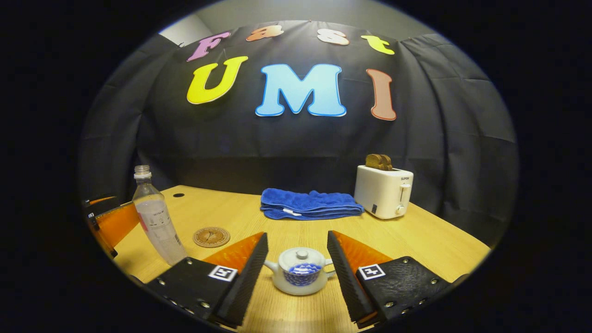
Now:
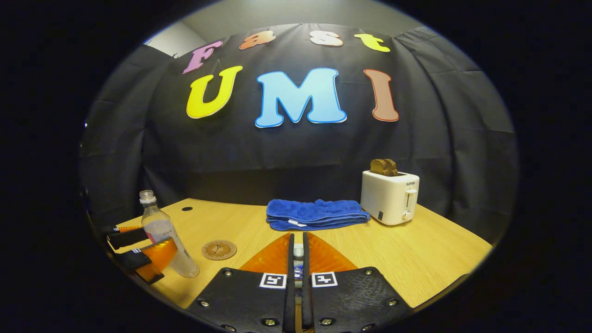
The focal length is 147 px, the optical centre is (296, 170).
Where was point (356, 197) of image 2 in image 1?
[349, 191]
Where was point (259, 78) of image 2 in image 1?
[263, 69]
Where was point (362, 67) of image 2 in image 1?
[365, 67]
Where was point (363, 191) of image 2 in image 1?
[357, 184]
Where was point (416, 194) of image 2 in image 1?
[409, 189]
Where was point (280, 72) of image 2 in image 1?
[284, 65]
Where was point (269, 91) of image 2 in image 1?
[272, 82]
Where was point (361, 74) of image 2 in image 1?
[364, 73]
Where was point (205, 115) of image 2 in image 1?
[205, 101]
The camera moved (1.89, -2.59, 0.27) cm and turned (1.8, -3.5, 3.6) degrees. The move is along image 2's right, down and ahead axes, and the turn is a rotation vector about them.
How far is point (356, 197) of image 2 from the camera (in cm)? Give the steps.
Same point in image 1: (349, 191)
Lens distortion: too large to triangulate
Depth by eye ≈ 60.6 cm
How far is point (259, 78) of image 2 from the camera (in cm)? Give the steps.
Same point in image 1: (263, 69)
Lens distortion: too large to triangulate
Depth by eye ≈ 57.4 cm
